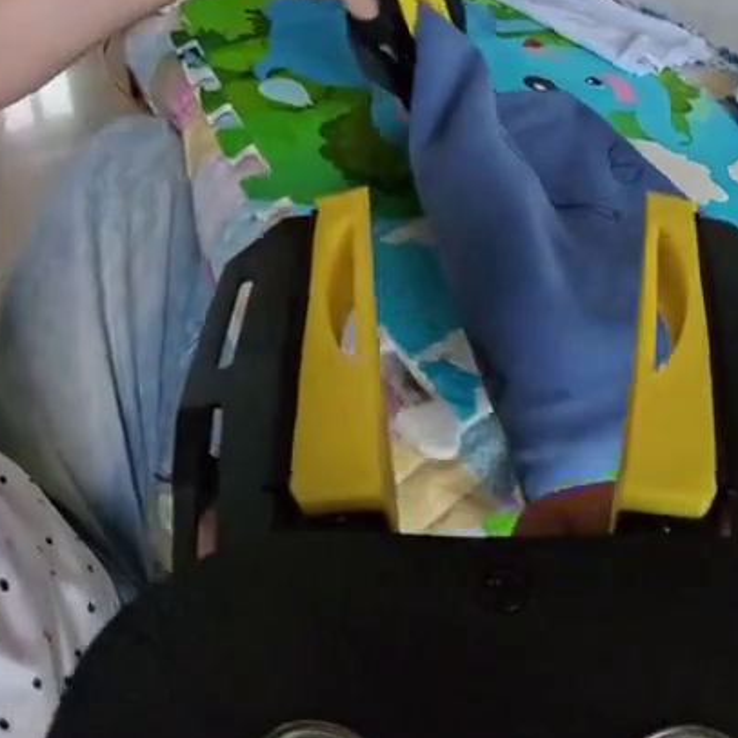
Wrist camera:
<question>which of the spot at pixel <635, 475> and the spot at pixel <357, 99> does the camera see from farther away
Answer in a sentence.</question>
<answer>The spot at pixel <357, 99> is the farther one.</answer>
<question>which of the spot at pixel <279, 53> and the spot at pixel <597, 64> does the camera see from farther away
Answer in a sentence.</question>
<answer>The spot at pixel <597, 64> is the farther one.</answer>
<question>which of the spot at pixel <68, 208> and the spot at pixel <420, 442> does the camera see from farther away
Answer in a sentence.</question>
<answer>The spot at pixel <68, 208> is the farther one.</answer>
